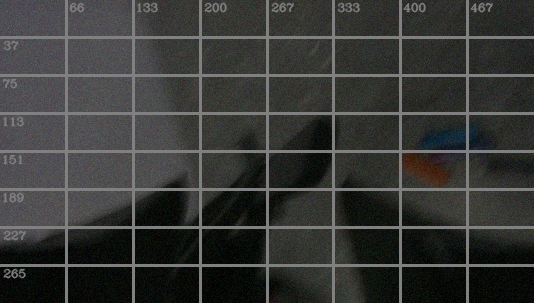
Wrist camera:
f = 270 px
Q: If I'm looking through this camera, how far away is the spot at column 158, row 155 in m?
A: approx. 0.763 meters
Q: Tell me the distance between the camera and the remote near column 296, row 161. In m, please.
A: approx. 0.135 meters
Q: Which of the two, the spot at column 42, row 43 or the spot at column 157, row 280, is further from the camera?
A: the spot at column 42, row 43
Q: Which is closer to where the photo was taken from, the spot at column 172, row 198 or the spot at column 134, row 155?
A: the spot at column 172, row 198
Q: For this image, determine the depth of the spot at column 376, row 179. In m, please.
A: approx. 0.298 meters
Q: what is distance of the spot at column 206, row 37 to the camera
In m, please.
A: approx. 0.488 meters
